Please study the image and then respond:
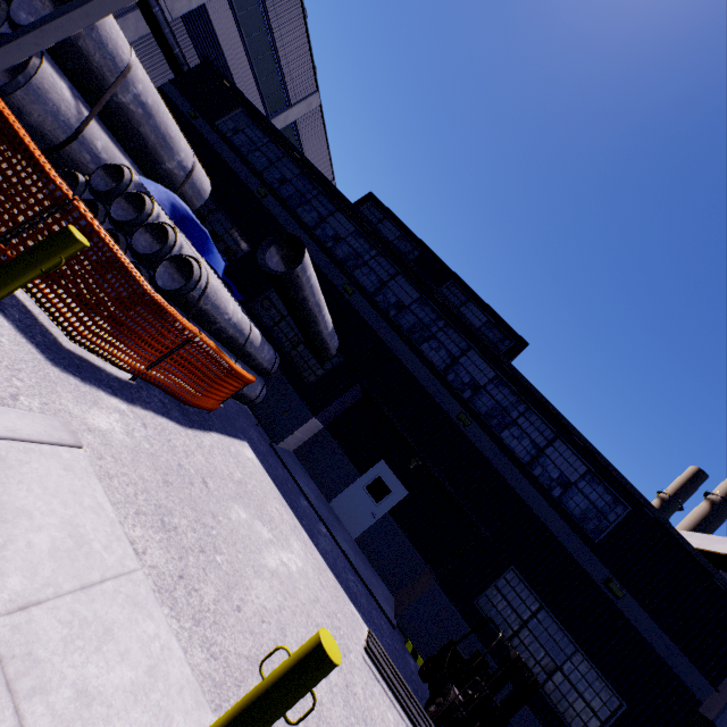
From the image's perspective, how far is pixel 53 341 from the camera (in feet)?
14.8

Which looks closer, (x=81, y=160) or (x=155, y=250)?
(x=155, y=250)

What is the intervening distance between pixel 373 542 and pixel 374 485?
186cm

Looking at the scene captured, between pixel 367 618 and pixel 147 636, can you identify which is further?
pixel 367 618

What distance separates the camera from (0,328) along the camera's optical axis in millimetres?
3768

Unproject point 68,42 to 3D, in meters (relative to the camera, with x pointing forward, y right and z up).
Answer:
(8.05, -6.53, 7.11)

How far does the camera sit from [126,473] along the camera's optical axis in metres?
4.00

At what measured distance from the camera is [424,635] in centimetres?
994

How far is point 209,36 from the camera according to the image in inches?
780

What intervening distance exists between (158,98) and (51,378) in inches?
406

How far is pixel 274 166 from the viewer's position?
1581 centimetres

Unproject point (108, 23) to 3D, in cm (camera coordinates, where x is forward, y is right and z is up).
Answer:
(846, -594, 792)

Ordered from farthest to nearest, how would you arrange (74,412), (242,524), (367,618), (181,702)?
(367,618), (242,524), (74,412), (181,702)

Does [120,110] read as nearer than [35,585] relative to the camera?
No

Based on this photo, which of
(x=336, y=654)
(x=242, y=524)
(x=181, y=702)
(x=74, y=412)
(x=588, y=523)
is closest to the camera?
(x=336, y=654)

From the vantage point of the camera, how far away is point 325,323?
34.8 feet

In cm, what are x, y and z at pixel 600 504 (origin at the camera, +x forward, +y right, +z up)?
(1079, 703, -420)

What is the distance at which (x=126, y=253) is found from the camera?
7676mm

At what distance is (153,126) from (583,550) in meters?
17.1

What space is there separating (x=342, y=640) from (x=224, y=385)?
16.5 ft

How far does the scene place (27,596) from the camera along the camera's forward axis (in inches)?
83.6

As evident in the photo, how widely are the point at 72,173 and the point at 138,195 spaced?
1857mm

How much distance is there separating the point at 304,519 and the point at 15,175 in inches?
327
